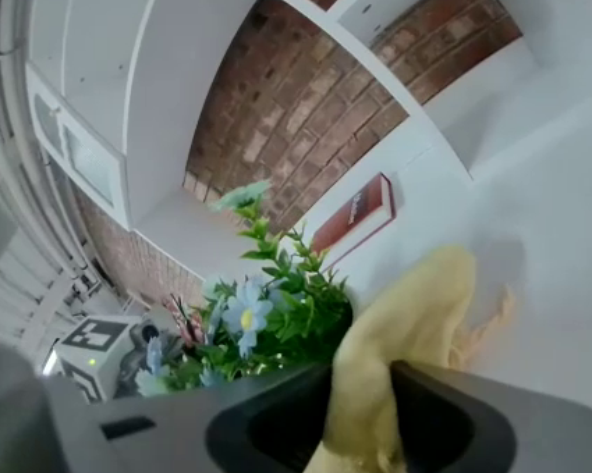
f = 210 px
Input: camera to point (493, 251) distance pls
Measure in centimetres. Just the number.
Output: 13.0
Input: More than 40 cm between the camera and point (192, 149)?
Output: Yes
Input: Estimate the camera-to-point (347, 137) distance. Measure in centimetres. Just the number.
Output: 53.3
